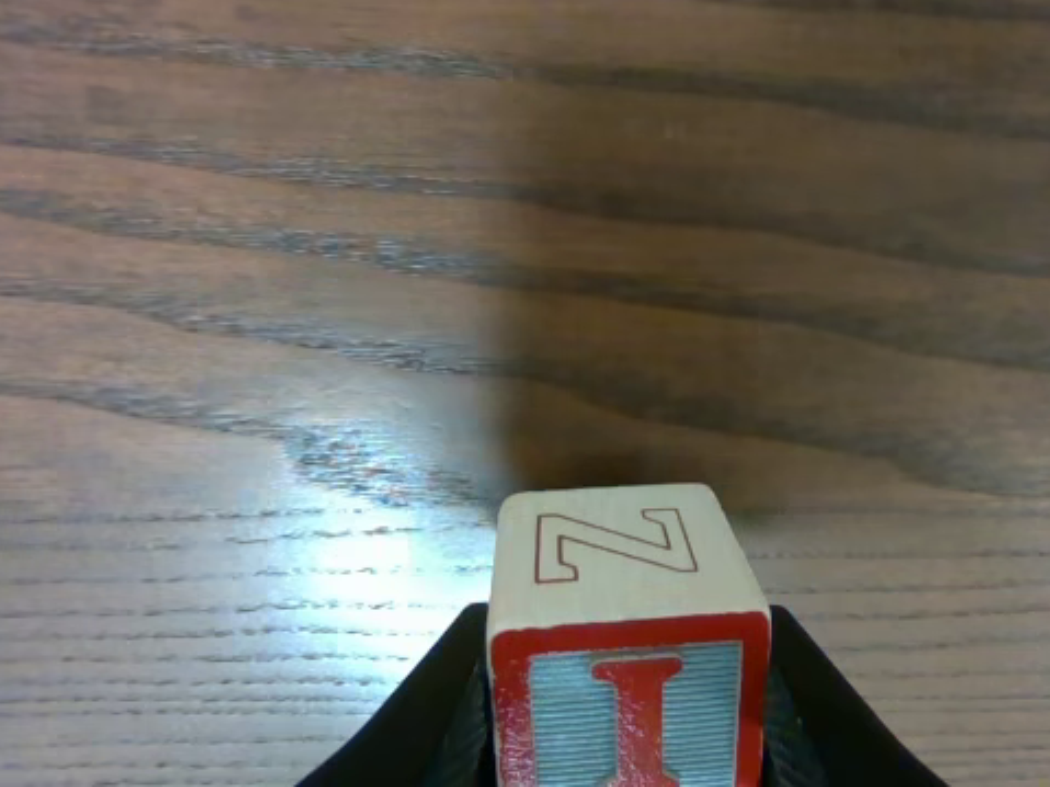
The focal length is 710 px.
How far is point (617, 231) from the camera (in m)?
0.10
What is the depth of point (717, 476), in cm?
11.1
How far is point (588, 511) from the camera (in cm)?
9.3
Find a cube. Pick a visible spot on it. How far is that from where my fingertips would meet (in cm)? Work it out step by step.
Where the fingertips would meet: pixel (616, 645), depth ≈ 9.5 cm
Cube: pixel (630, 610), depth ≈ 7.4 cm
Forward = object depth - fingertip depth = 7.4 - 9.5 = -2.1 cm
Right of the fingertips ≈ 0.2 cm
Down from the fingertips ≈ -1.1 cm
Total distance = sqrt(forward^2 + right^2 + down^2) = sqrt((-2.1)^2 + 0.2^2 + (-1.1)^2) = 2.4 cm
